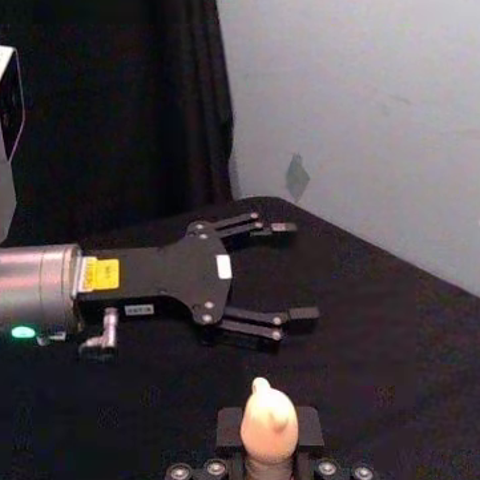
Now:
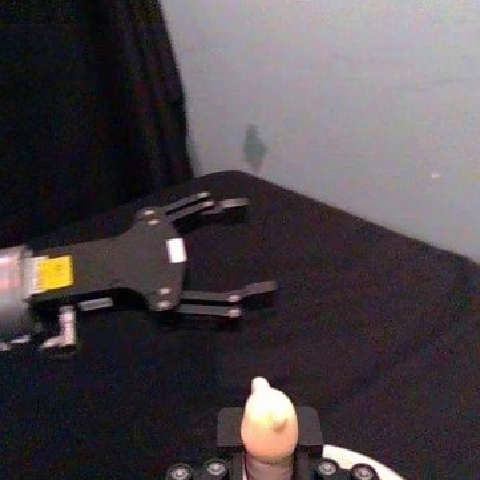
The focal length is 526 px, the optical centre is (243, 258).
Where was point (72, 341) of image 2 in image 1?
[113, 343]
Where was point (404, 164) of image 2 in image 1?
[450, 207]
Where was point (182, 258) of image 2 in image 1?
[228, 275]
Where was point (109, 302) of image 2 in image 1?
[151, 310]
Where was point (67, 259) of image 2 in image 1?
[116, 263]
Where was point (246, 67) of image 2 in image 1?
[299, 96]
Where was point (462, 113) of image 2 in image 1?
out of view
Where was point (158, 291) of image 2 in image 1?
[203, 305]
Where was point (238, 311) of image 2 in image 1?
[279, 334]
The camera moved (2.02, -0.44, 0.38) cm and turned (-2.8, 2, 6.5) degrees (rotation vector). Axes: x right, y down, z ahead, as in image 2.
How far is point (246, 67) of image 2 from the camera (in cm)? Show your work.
In image 1: (299, 96)
Lens distortion: small
With the camera's turn undone = (299, 96) rotated by (2.8, -2, -6.5) degrees = (261, 64)
Disparity in x = 261 - 246 = 15 px
Pixels from centre = 261 - 243 = 18 px
Depth = (focal length · move right - pixels from centre · move ahead) / disparity = (526 · 2.02 - 18 · 0.38) / 15 = (1062.52 - 6.84) / 15 = 1055.68 / 15 = 70.4 cm
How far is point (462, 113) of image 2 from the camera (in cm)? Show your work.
In image 1: out of view, so can't triangulate
Estimated depth ≈ 45.4 cm
